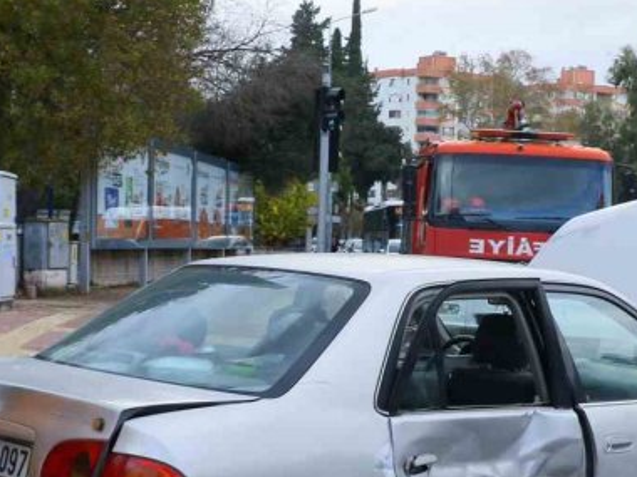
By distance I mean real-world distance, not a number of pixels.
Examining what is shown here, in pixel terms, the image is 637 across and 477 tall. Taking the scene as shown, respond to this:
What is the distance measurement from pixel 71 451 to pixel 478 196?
39.2 feet

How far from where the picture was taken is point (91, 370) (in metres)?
4.92

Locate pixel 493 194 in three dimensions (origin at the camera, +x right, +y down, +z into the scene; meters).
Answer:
(2.08, -0.52, 15.87)

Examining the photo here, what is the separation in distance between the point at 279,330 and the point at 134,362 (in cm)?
56

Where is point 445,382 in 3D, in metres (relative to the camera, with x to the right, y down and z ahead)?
(0.48, 0.54, 5.03)

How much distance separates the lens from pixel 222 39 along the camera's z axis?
35419 mm

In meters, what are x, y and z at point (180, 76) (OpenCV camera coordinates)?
(-2.82, -3.32, 27.91)

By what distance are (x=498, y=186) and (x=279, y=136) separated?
40.2 meters

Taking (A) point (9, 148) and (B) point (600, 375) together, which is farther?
(A) point (9, 148)

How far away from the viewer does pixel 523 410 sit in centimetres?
515

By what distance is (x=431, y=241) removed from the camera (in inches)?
618

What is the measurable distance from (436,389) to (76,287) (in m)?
27.6

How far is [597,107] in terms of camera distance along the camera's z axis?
7791 centimetres

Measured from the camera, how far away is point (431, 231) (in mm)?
15729

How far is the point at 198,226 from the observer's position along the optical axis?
39470mm

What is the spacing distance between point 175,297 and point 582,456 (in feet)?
5.71

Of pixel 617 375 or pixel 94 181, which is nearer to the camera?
pixel 617 375

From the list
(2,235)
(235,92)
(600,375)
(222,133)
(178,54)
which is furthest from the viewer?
(222,133)

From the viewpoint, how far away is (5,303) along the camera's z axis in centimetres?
2416

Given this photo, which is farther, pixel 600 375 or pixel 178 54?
pixel 178 54

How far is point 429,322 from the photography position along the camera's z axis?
5010 millimetres

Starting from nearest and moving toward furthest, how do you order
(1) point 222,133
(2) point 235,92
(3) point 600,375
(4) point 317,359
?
(4) point 317,359 < (3) point 600,375 < (2) point 235,92 < (1) point 222,133

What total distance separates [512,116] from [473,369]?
1304 cm
